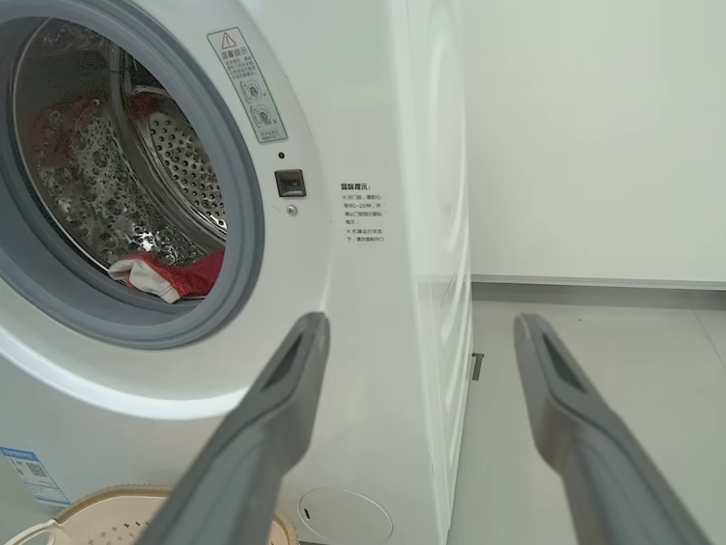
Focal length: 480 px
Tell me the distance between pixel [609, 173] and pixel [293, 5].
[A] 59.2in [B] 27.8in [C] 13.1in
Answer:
[B]
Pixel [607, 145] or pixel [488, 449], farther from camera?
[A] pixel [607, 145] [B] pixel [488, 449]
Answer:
[A]
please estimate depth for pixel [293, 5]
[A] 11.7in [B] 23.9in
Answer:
[A]
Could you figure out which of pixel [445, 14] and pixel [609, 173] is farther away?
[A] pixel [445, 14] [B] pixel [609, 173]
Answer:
[B]
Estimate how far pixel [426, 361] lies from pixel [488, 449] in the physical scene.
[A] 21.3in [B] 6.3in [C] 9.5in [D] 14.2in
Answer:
[D]
